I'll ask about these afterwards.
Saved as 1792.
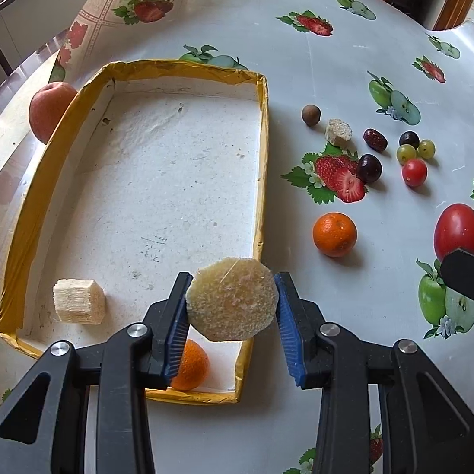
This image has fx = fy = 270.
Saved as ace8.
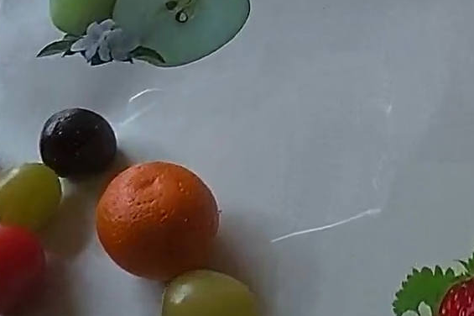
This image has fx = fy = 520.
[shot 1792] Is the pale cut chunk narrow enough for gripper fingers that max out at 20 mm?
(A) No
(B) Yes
A

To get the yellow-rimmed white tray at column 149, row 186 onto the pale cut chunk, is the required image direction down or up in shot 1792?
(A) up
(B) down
B

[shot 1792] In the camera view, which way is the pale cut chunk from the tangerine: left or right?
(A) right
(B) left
B

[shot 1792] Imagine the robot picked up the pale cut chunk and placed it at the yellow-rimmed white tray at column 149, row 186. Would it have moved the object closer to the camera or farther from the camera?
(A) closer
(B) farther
B

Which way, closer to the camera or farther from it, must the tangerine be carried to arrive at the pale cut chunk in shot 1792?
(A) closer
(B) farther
A

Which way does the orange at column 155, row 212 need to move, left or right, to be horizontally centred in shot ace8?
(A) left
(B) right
B

